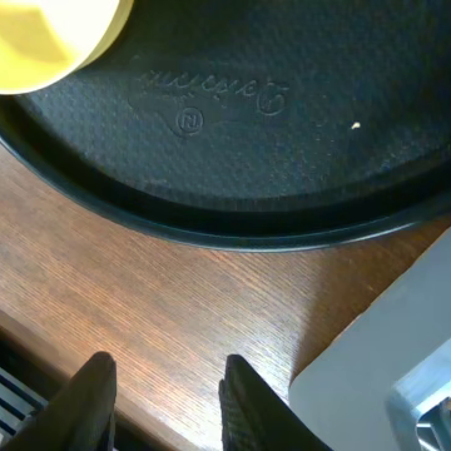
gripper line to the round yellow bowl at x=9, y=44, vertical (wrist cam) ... Up 0.07 m.
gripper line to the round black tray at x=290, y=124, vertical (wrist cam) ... Up 0.03 m.
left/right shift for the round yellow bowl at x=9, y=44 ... Left 0.08 m.
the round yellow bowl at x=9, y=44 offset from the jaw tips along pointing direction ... 0.16 m.
